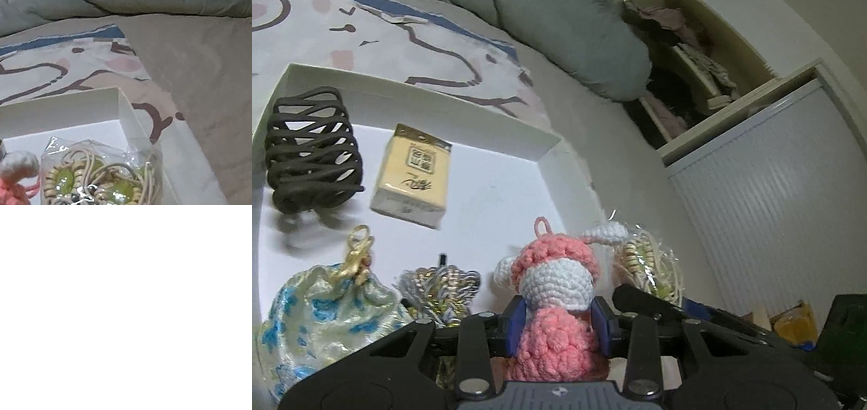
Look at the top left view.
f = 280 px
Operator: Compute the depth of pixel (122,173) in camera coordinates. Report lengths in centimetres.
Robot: Approx. 13.4 centimetres
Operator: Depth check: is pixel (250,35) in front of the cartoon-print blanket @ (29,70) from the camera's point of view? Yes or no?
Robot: No
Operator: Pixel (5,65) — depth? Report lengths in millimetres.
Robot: Approx. 487 millimetres
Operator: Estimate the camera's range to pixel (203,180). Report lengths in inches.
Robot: Approx. 10.5 inches
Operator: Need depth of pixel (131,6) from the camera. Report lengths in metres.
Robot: Approx. 0.746 metres
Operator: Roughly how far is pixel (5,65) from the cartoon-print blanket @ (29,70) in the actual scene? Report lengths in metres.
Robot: Approx. 0.060 metres
